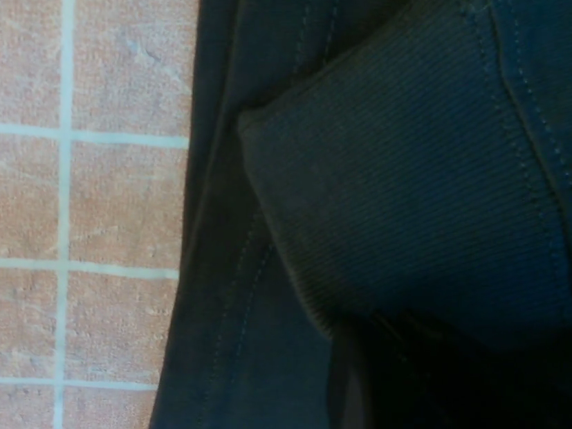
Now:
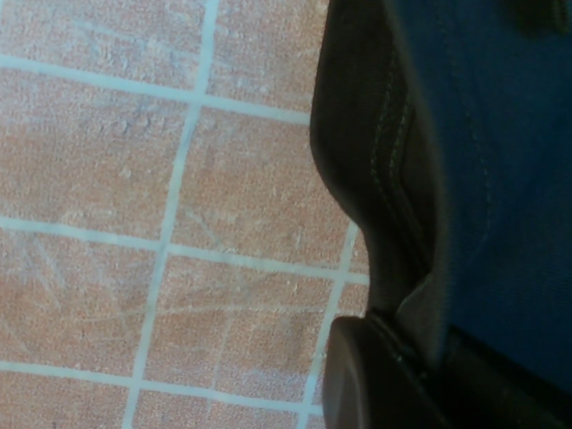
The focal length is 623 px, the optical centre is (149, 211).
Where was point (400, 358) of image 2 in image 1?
on the gripper
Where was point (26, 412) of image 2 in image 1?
out of view
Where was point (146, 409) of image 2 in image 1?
out of view
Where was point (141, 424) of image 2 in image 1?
out of view
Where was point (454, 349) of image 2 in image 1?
on the gripper
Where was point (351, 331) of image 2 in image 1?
on the gripper
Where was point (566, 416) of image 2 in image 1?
on the gripper
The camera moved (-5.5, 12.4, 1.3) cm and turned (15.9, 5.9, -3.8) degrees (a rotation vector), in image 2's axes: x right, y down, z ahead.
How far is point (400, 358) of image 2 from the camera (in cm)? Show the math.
Match in image 1: it moves with the camera, so can't triangulate
Estimated depth ≈ 10.1 cm
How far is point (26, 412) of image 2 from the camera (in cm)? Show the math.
Match in image 1: out of view, so can't triangulate
Estimated depth ≈ 17.2 cm
